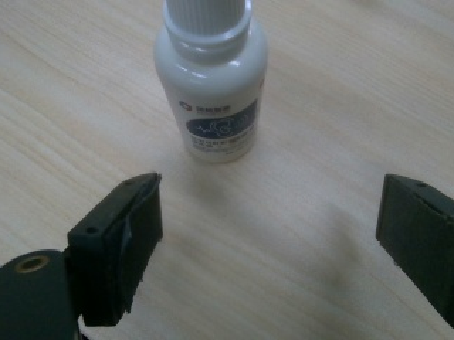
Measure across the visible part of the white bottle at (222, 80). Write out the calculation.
Real size ≈ 2.7 cm
Edge pixels: (161, 80), (264, 80)
Size in pixels = 264 − 161 = 103 px
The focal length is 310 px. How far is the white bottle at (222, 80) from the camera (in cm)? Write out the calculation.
Depth = focal length × real size ÷ size in pixels = 310 × 2.7 ÷ 103 = 8.1 cm
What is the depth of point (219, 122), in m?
0.090
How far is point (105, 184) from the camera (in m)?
0.121
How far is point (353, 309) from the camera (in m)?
0.109
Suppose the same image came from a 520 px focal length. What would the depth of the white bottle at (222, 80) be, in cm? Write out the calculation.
Depth = focal length × real size ÷ size in pixels = 520 × 2.7 ÷ 103 = 13.6 cm
